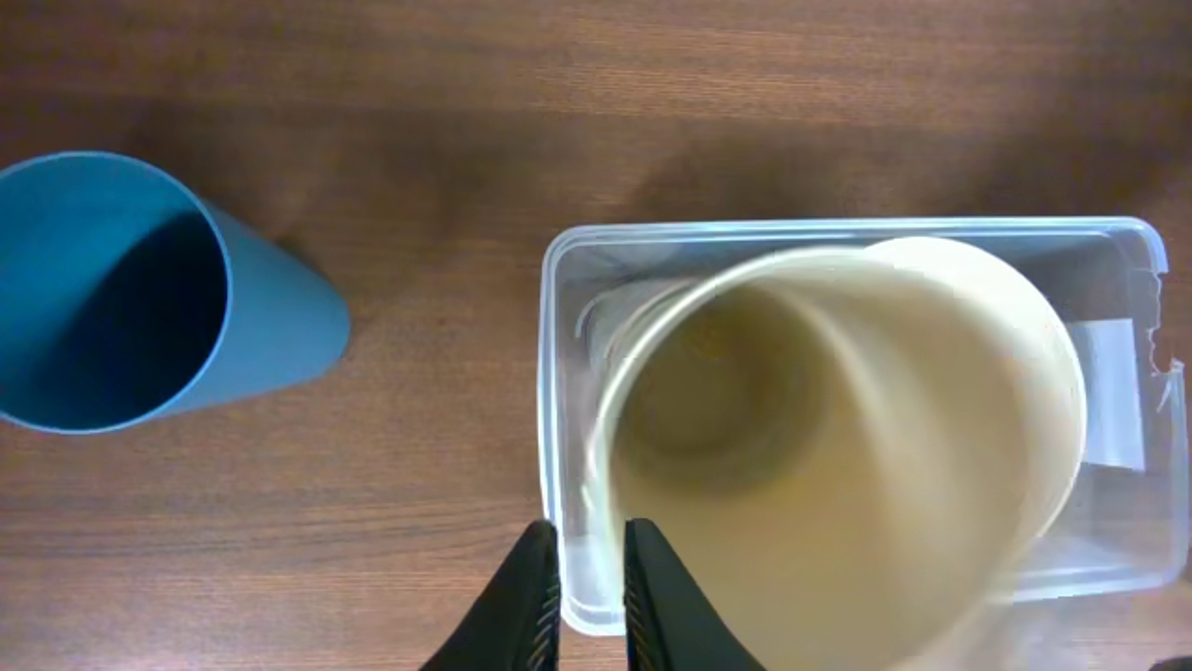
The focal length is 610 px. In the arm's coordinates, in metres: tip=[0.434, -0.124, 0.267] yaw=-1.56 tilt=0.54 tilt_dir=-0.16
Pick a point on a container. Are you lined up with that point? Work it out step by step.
Container: pixel (1110, 548)
Spot straight below the gripper: (554, 440)
Offset right in the image ≈ 0.291 m
Offset up in the image ≈ -0.059 m
Image right, in the arm's axes = (cos(yaw), sin(yaw)) = (cos(-1.56), sin(-1.56)) = (0.011, -1.000)
Image up, in the arm's axes = (-sin(yaw), cos(yaw)) = (1.000, 0.011)
Move = offset right × image right + offset up × image up = 0.291 × (0.011, -1.000) + (-0.059) × (1.000, 0.011) = (-0.056, -0.292) m
Target = tip + move = (0.434, -0.124) + (-0.056, -0.292) = (0.378, -0.416) m
Length of the move = √((-0.056)² + (-0.292)²) = 0.297 m
Lined up (within 0.02 m)? 0.297 ≥ 0.02, so no
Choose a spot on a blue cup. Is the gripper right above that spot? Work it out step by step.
Blue cup: pixel (168, 317)
Spot straight below the gripper: (554, 440)
Offset right in the image ≈ -0.193 m
Offset up in the image ≈ 0.057 m
Image right, in the arm's axes = (cos(yaw), sin(yaw)) = (cos(-1.56), sin(-1.56)) = (0.011, -1.000)
Image up, in the arm's axes = (-sin(yaw), cos(yaw)) = (1.000, 0.011)
Move = offset right × image right + offset up × image up = -0.193 × (0.011, -1.000) + 0.057 × (1.000, 0.011) = (0.055, 0.194) m
Target = tip + move = (0.434, -0.124) + (0.055, 0.194) = (0.489, 0.070) m
Length of the move = √(0.055² + 0.194²) = 0.202 m
Lined up (within 0.02 m)? 0.202 ≥ 0.02, so no
